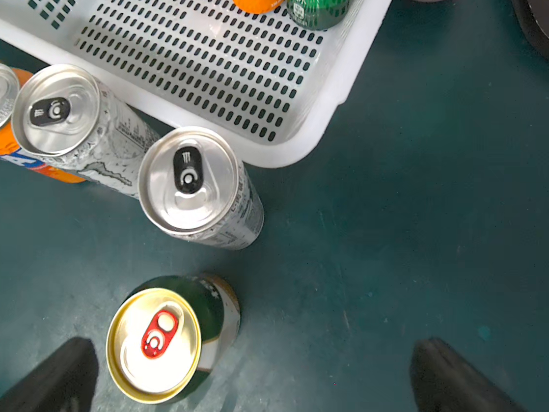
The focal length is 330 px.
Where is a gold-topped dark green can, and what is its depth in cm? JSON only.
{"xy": [168, 337], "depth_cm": 18.3}
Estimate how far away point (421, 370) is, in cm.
9.1
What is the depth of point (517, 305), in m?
0.273
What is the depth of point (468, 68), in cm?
33.3
